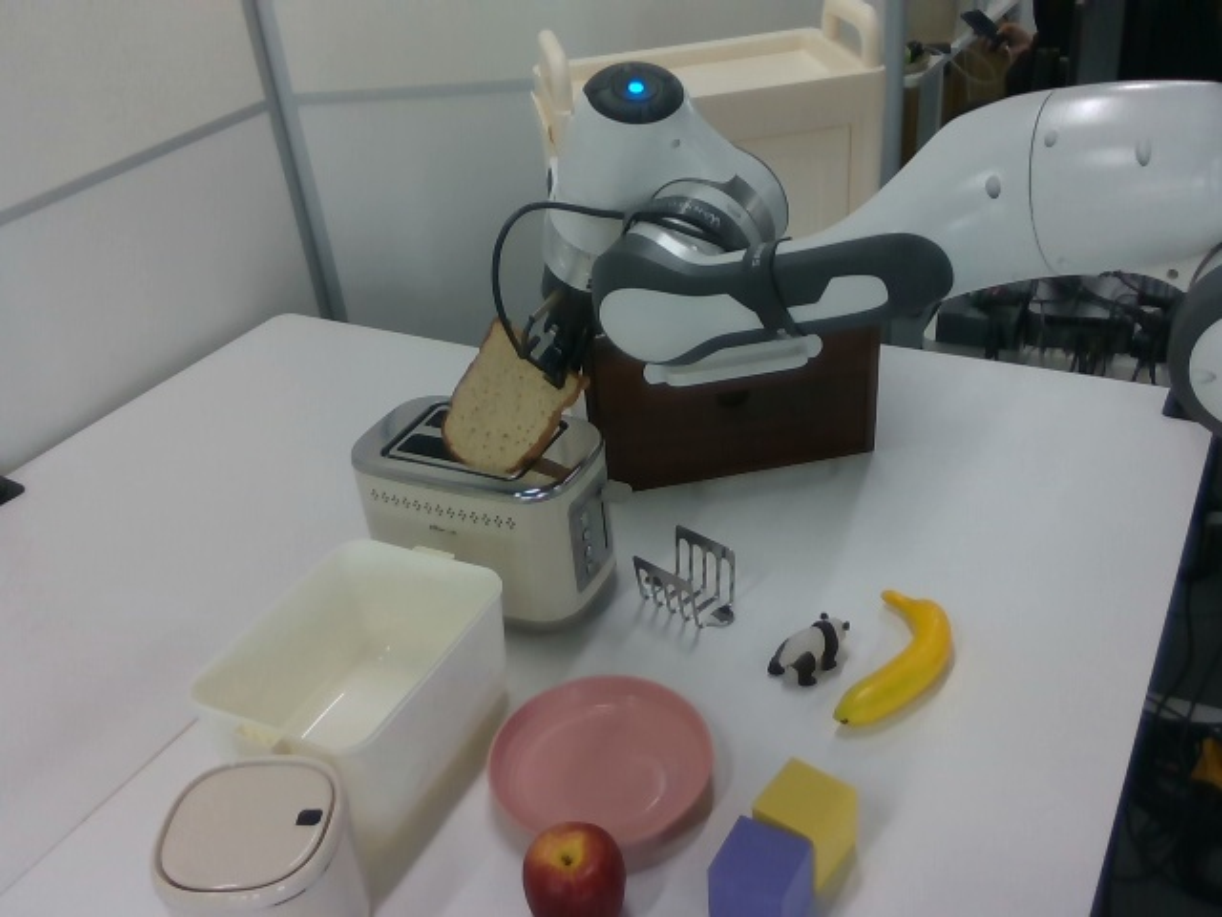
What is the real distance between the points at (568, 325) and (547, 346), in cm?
2.7
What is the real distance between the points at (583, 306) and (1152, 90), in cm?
47.0
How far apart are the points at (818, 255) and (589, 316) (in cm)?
30.3
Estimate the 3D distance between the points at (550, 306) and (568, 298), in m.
0.028
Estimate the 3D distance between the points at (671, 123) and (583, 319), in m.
0.224
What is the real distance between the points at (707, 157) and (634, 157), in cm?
5.2
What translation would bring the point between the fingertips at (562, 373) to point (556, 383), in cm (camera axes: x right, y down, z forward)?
-0.5, 1.1, -2.1
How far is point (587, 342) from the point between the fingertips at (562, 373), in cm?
5.5
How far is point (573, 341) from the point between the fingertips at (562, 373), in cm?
9.0
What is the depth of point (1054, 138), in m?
0.656
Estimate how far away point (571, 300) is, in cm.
97.5
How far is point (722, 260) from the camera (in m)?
0.767
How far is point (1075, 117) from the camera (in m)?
0.654
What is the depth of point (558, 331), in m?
1.011
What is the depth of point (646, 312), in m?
0.793
